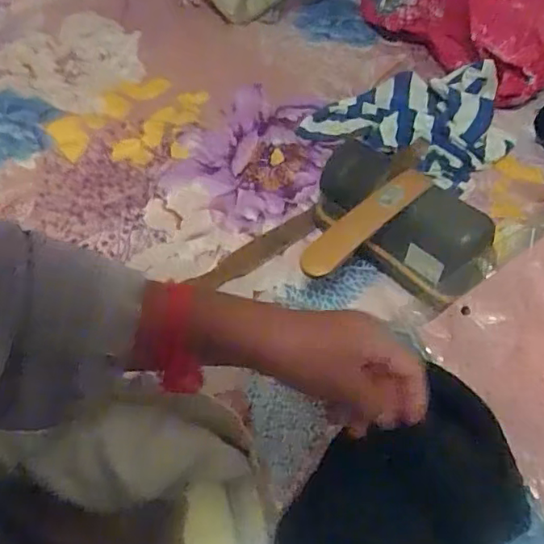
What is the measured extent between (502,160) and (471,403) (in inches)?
14.69

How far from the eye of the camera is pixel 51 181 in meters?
0.729

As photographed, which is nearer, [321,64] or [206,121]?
[206,121]

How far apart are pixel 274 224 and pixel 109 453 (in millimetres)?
318

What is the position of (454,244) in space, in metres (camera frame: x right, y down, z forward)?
(0.173, -0.026, 0.552)

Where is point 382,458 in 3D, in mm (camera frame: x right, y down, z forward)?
(90, 150, 479)

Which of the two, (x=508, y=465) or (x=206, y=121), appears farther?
(x=206, y=121)

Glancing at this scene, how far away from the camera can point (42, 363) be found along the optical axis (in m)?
0.345

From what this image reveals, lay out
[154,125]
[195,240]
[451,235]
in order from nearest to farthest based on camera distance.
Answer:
[451,235] → [195,240] → [154,125]

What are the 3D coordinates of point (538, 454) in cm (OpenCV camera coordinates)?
(20.5, 14.0, 45.5)

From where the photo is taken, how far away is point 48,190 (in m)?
0.720

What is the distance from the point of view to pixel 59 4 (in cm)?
100.0

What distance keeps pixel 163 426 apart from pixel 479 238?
0.324 meters

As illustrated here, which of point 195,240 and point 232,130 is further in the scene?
point 232,130

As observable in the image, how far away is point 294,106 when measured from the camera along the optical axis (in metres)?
0.799

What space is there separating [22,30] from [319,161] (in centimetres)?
59.5

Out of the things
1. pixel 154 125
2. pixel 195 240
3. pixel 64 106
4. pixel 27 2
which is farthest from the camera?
pixel 27 2

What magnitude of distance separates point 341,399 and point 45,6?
927mm

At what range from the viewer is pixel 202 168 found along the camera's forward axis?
719 millimetres

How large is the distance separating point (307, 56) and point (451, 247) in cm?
49.0

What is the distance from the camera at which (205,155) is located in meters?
0.733

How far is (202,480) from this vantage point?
0.445 meters

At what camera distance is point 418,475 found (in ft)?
1.530
